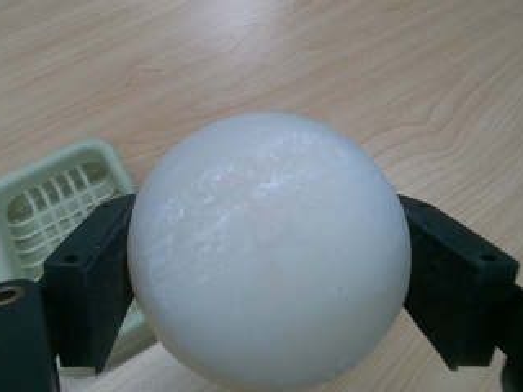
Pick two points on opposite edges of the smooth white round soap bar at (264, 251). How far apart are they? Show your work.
Physical span ~ 5.9 cm
Endpoints: (129, 251), (409, 251)
Span in pixels = 409 - 129 = 280 px
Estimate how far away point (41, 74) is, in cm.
29.3
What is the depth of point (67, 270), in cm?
6.5
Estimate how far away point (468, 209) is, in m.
0.23
